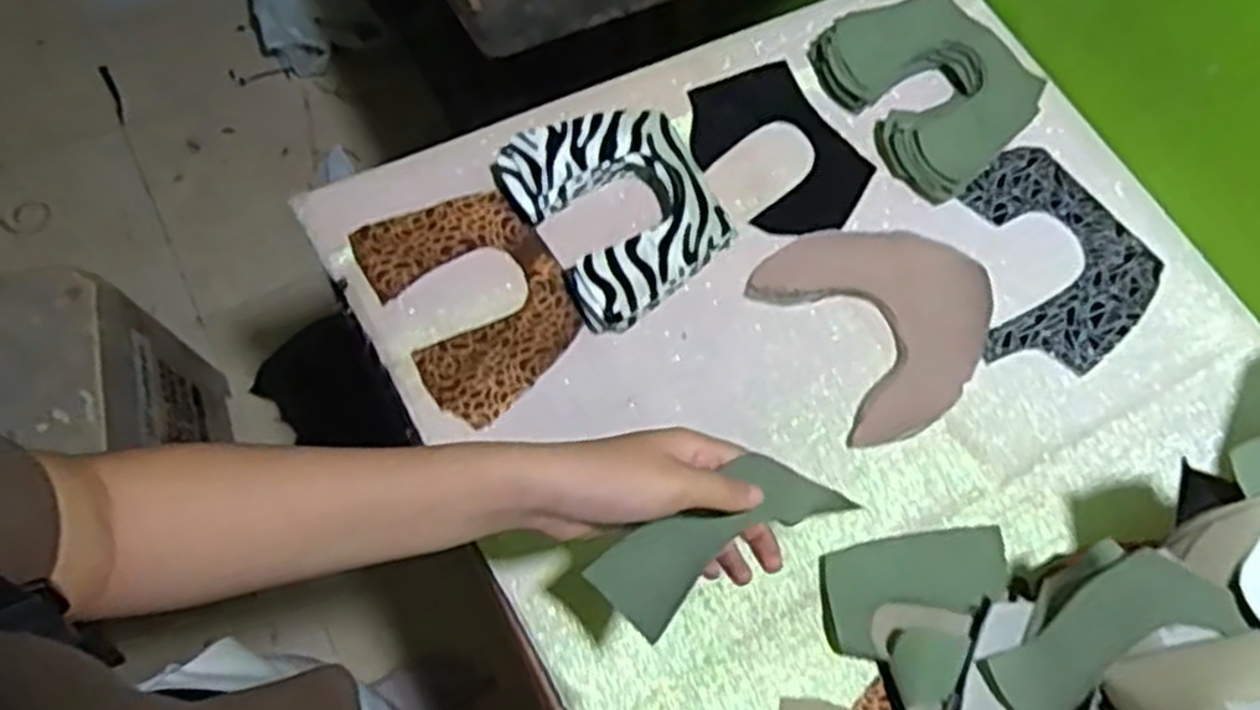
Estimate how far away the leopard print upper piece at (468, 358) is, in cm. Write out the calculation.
Opposite edges: (378, 220), (491, 424)
Physical size ≈ 16.8 cm
Size in pixels = √((491 − 378)² + (424 − 220)²) = 233 px
Focal length ≈ 930 px
Distance = focal length × physical size ÷ size in pixels = 930 × 16.8 ÷ 233 = 67.1 cm
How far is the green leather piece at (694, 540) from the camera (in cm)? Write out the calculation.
Opposite edges: (613, 609), (809, 478)
Physical size ≈ 12.1 cm
Size in pixels = √((809 − 613)² + (609 − 478)²) = 236 px
Distance = focal length × physical size ÷ size in pixels = 930 × 12.1 ÷ 236 = 47.7 cm
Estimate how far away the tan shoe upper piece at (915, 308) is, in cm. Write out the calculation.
Opposite edges: (745, 294), (992, 294)
Physical size ≈ 18.4 cm
Size in pixels = 992 − 745 = 247 px
Distance = focal length × physical size ÷ size in pixels = 930 × 18.4 ÷ 247 = 69.3 cm
